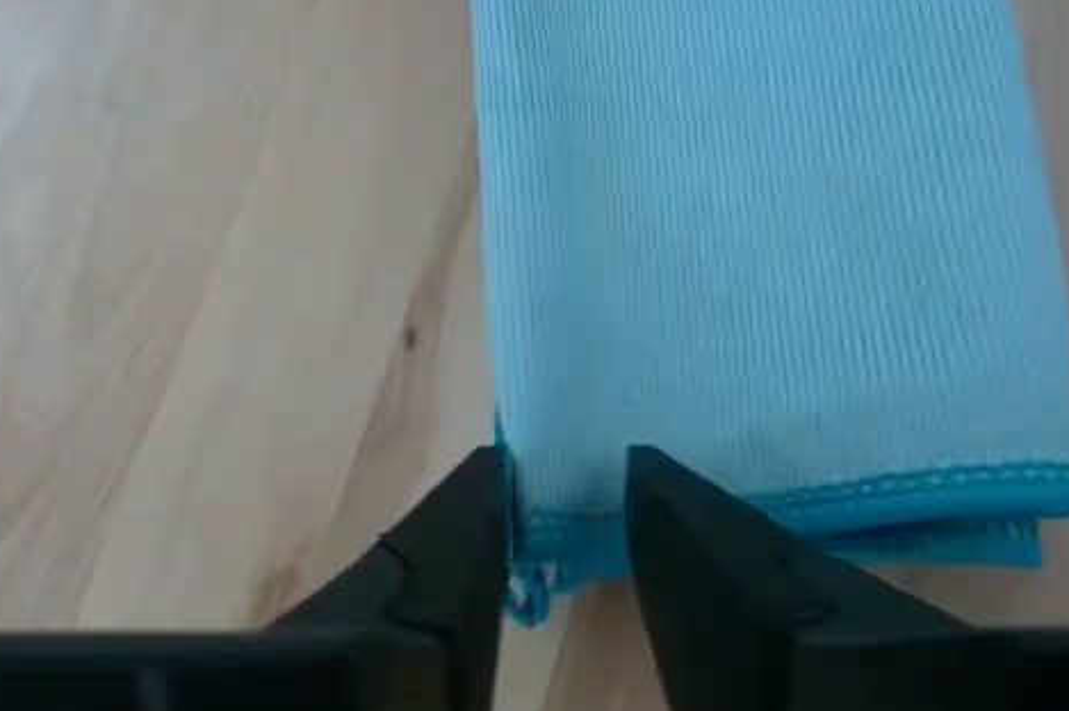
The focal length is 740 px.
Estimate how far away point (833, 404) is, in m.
0.111
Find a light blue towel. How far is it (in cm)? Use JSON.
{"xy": [780, 311], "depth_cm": 11.6}
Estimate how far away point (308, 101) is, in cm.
15.7
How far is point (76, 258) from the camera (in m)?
0.164
